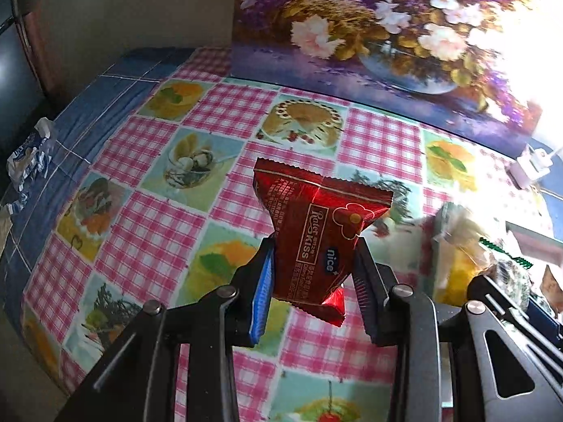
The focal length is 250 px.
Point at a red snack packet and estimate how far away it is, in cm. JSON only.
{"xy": [319, 214], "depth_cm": 11.6}
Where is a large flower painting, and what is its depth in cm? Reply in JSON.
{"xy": [358, 1], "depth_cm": 30.4}
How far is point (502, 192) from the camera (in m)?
0.32
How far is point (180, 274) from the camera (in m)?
0.23
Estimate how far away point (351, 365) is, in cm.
18.8
